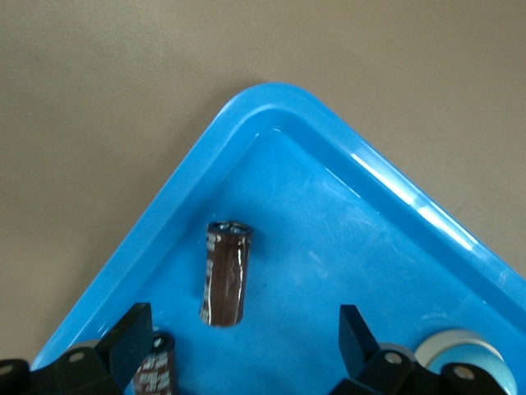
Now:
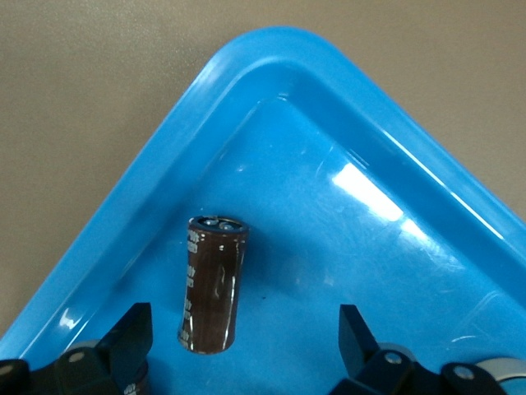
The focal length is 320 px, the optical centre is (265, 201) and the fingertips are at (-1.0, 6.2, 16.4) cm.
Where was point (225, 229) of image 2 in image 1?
[235, 232]
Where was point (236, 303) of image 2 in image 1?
[244, 288]
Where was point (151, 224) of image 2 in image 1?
[178, 227]
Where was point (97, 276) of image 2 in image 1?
[136, 269]
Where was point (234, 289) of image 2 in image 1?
[242, 278]
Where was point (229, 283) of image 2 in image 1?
[238, 274]
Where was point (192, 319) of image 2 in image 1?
[211, 301]
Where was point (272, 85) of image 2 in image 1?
[269, 122]
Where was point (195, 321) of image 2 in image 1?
[212, 303]
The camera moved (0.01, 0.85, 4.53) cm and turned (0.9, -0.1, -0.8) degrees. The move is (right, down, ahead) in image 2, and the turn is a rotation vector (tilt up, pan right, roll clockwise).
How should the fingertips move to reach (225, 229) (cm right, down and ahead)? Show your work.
Same point in image 1: (235, 232)
Lens distortion: small
Without the rotation = (235, 232) rotated by (-0.9, 0.1, 0.8) degrees = (235, 237)
Parallax in x = 235 - 225 = 10 px
Pixels from centre = 235 - 265 = -30 px
Depth = (focal length · move right - pixels from centre · move ahead) / parallax = (320 · 0.01 - (-30) · 4.53) / 10 = (3.2 - (-135.9)) / 10 = 139.1 / 10 = 13.9 cm
Right of the camera = (x - centre x) · depth / focal length = (225 - 265) · 13.9 / 320 = -1.7 cm
Down from the camera = (y - centre y) · depth / focal length = (229 - 201) · 13.9 / 320 = 1.2 cm
From the fingertips = (right, down, depth) - fingertips = (-1.7, 1.2, 13.9) - (-1.0, 6.2, 16.4) = (-0.7, -5.0, -2.5) cm
If I closed now, would that point be between the fingertips? no
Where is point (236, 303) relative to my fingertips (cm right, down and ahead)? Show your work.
Same point in image 1: (244, 288)
Lens distortion: small
Without the rotation = (244, 288) rotated by (-0.9, 0.1, 0.8) degrees = (243, 293)
Parallax in y = 293 - 303 = -10 px
Pixels from centre = 293 - 201 = 92 px
Depth = (focal length · move down - pixels from centre · move ahead) / parallax = (320 · 0.85 - 92 · 4.53) / (-10) = (272 - 416.76) / (-10) = -144.76 / (-10) = 14.5 cm
Right of the camera = (x - centre x) · depth / focal length = (236 - 265) · 14.5 / 320 = -1.3 cm
Down from the camera = (y - centre y) · depth / focal length = (303 - 201) · 14.5 / 320 = 4.6 cm
From the fingertips = (right, down, depth) - fingertips = (-1.3, 4.6, 14.5) - (-1.0, 6.2, 16.4) = (-0.3, -1.6, -1.9) cm
If I closed now, would that point be between the fingertips? maybe
